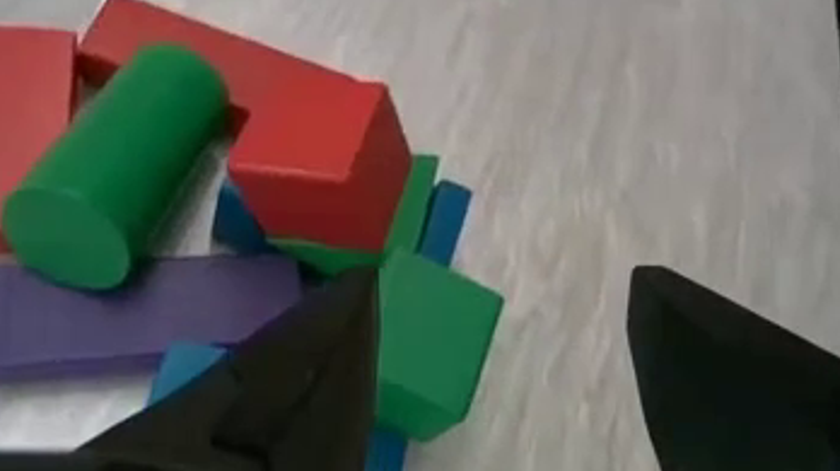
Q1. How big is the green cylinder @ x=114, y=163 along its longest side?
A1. The estimated length of the green cylinder @ x=114, y=163 is 6.6 cm.

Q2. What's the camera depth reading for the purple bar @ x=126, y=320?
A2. The purple bar @ x=126, y=320 is at a depth of 17.9 cm.

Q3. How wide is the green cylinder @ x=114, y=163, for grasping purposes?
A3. The estimated width of the green cylinder @ x=114, y=163 is 2.9 cm.

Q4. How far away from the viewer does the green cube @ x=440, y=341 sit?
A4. The camera is separated from the green cube @ x=440, y=341 by 17.0 cm.

